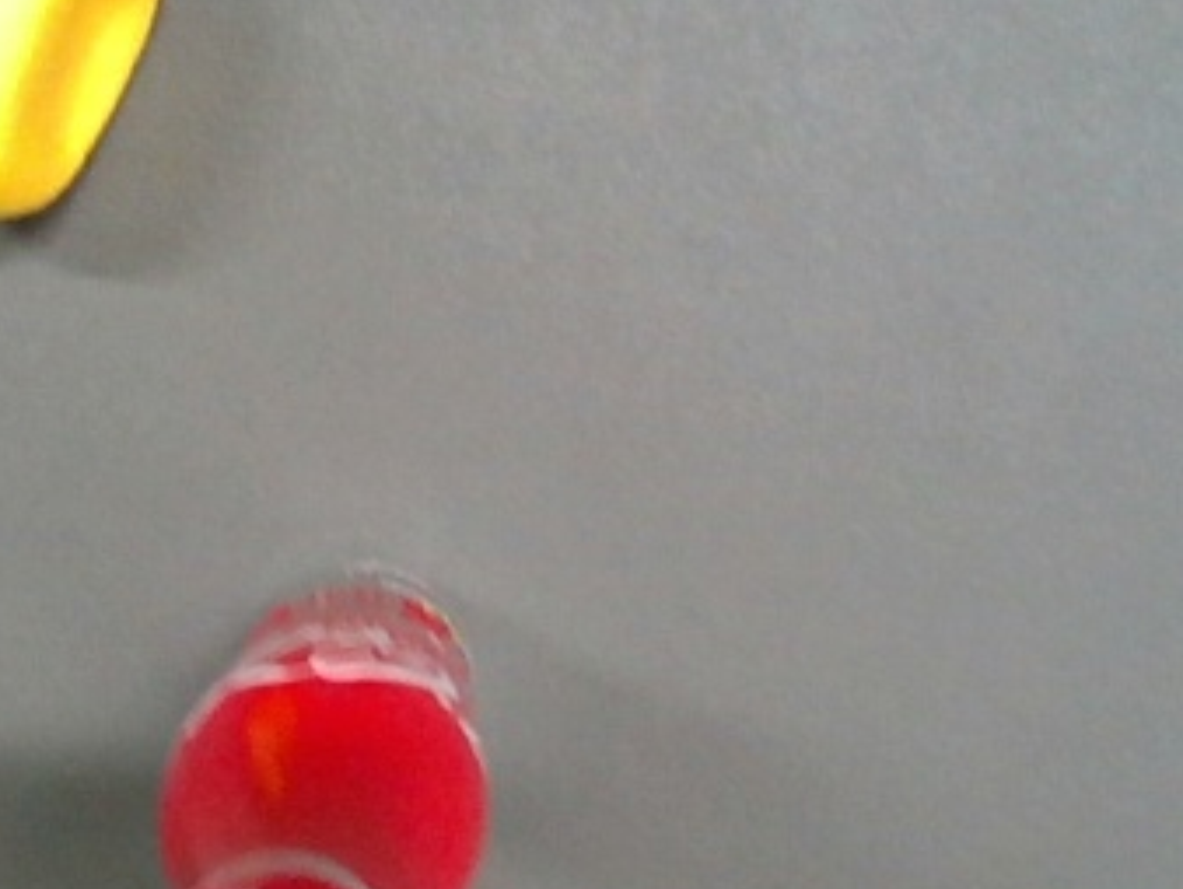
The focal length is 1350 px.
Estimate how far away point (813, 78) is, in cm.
30.0
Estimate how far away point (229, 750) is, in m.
0.187
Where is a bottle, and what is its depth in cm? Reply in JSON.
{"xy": [330, 782], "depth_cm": 17.8}
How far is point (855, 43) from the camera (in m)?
0.300
